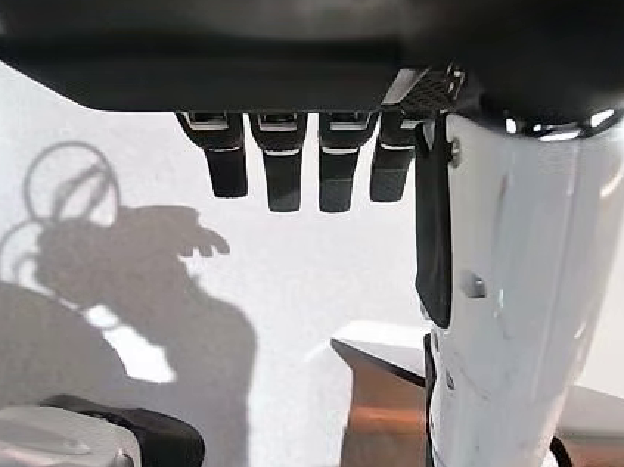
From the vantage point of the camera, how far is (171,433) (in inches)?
21.25

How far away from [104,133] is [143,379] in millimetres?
305

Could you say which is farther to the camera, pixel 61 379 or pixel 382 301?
pixel 382 301

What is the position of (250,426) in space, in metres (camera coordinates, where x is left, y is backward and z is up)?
(0.077, -0.598, -0.242)

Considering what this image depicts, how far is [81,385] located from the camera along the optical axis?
1.738 ft

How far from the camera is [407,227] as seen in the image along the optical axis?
0.77 meters

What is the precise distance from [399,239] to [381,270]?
62mm

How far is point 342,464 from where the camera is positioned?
640mm

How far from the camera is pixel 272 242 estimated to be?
666mm

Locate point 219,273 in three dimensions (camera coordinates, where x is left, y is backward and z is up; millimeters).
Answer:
(121, -625, -52)

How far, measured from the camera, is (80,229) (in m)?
0.56

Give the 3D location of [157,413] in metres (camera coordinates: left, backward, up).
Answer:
(0.180, -0.557, -0.209)

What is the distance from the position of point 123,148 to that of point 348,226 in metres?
0.33

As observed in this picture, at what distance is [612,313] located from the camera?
3.001 feet

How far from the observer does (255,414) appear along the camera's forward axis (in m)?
0.60

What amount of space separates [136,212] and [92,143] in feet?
0.33

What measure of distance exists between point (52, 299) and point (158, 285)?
114 millimetres

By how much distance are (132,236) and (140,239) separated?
0.01 metres

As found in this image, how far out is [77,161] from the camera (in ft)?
1.90
